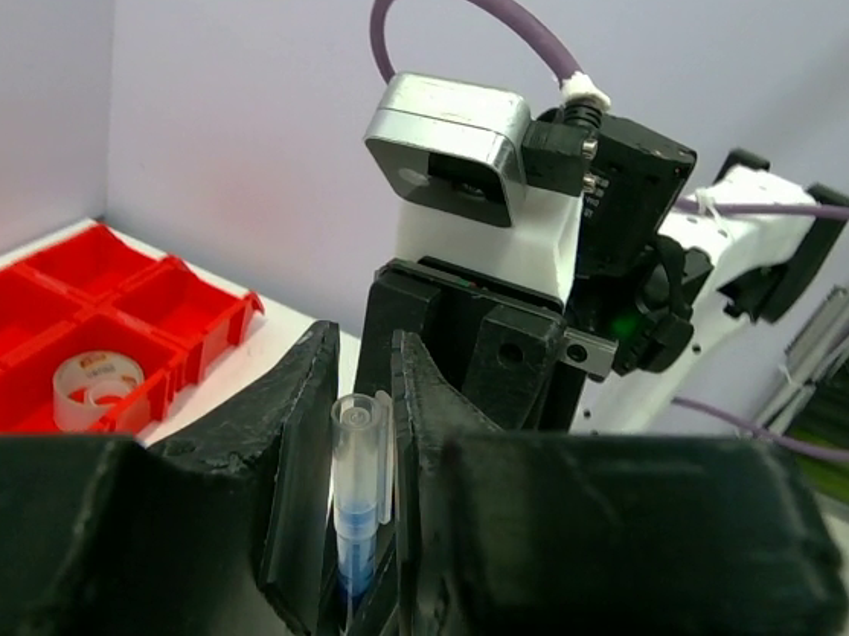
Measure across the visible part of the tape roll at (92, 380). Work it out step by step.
Physical span ≈ 8.8 cm
Opposite edges: (54, 414), (122, 356)
Span in the image = √((122 − 54)² + (414 − 356)²) = 89 px
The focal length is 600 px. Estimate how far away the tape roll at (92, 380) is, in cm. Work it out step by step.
Distance = focal length × physical span ÷ span in the image = 600 × 8.8 ÷ 89 = 59.3 cm
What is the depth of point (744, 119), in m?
0.635
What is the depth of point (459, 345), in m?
0.186
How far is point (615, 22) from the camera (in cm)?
63.8
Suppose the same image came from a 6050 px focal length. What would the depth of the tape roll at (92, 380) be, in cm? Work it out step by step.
Distance = focal length × physical span ÷ span in the image = 6050 × 8.8 ÷ 89 = 598.2 cm
